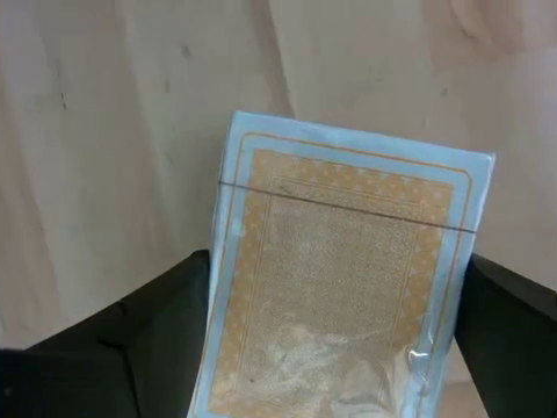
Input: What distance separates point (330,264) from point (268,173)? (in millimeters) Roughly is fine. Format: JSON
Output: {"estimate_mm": 27}
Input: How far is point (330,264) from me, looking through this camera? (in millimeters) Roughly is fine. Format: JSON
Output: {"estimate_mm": 94}
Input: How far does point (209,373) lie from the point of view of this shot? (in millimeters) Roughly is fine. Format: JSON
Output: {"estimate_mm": 99}
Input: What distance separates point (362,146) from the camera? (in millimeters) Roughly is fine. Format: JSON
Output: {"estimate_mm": 89}
